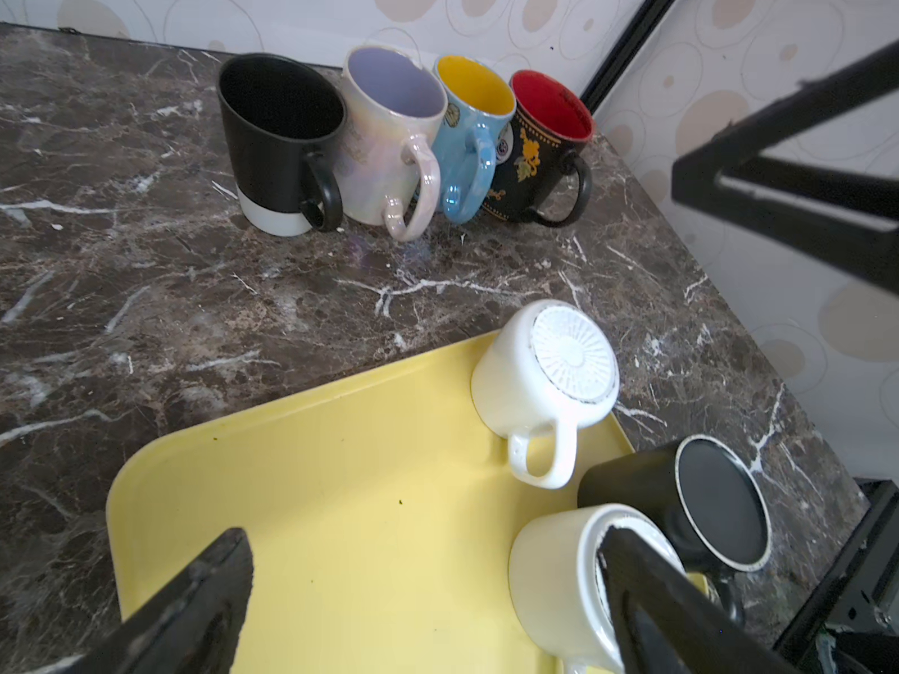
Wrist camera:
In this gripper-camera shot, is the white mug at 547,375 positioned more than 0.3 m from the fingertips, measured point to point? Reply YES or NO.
NO
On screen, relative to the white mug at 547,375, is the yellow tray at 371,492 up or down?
down
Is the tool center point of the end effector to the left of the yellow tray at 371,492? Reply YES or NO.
NO
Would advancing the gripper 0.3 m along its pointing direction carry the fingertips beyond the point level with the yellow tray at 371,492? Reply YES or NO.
YES
